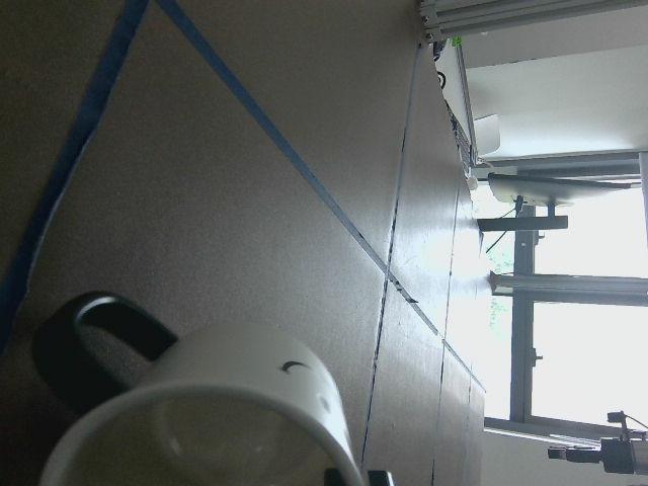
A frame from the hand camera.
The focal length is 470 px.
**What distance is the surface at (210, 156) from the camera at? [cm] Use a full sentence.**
In camera coordinates, the surface at (210, 156) has a depth of 25.8 centimeters.

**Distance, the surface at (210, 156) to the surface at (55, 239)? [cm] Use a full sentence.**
Measured point to point, the surface at (210, 156) and the surface at (55, 239) are 10.1 centimeters apart.

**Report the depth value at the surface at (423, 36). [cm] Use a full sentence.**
From the lens, the surface at (423, 36) is about 67.7 centimeters away.

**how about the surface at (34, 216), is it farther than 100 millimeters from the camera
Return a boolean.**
true

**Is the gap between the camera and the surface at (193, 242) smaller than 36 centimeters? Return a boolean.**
true

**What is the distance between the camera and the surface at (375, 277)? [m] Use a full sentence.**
The estimated depth of the surface at (375, 277) from the camera is 0.509 meters.

